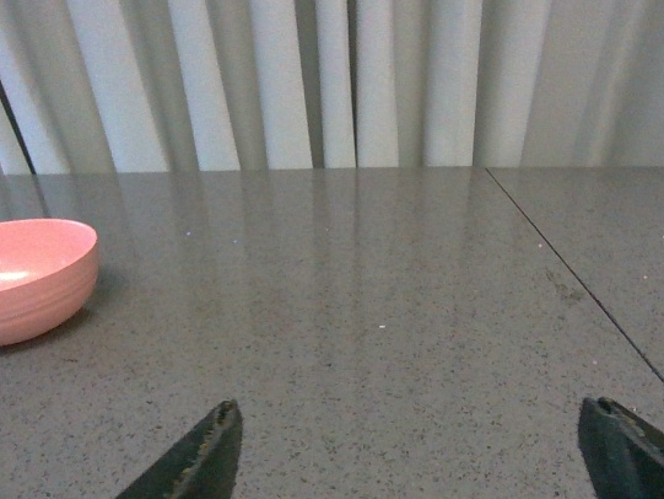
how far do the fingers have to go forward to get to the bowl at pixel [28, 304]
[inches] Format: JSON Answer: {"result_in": 7}
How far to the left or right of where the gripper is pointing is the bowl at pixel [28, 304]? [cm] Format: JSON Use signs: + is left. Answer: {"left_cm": 22}
